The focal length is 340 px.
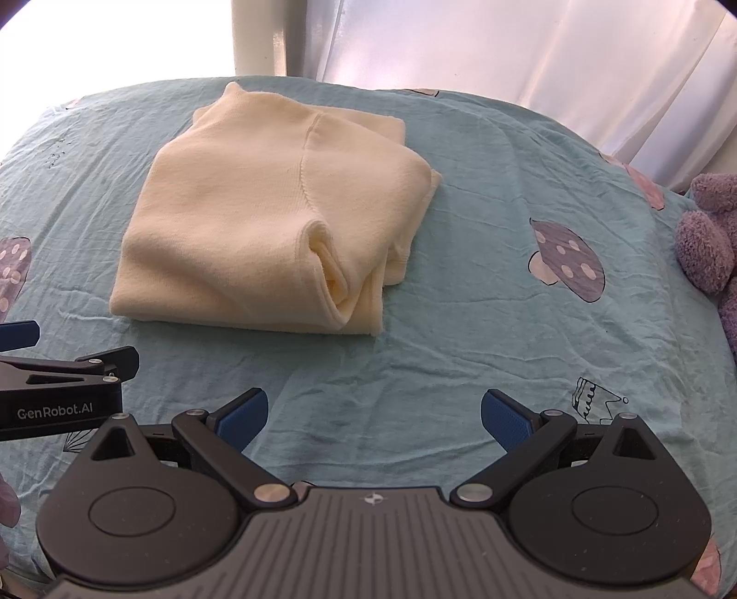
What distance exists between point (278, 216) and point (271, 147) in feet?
0.333

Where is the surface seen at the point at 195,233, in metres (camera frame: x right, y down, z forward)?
(-0.112, -0.049, 0.191)

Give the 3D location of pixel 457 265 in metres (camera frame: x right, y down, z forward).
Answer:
(0.067, -0.037, 0.268)

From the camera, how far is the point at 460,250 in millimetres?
276

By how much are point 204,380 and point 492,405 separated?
6.97 inches

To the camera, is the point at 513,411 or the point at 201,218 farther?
the point at 201,218

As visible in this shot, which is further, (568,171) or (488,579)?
(568,171)

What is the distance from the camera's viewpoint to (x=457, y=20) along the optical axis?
358 mm

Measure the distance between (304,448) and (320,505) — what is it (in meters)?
0.149

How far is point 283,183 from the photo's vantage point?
0.738ft

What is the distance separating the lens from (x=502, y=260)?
275mm

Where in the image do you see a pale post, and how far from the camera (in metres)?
[260, 37], 0.379 metres

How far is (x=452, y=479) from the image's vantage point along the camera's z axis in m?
0.194

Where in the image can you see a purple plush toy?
(709,239)

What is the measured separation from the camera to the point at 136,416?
0.606 ft

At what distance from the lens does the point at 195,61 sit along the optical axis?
39.9cm

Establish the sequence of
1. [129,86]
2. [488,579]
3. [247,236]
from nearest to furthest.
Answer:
[488,579] < [247,236] < [129,86]

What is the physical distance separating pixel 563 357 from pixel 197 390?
0.870 ft

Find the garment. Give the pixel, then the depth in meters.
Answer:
(272, 215), 0.205 meters

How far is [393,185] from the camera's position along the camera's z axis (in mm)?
228
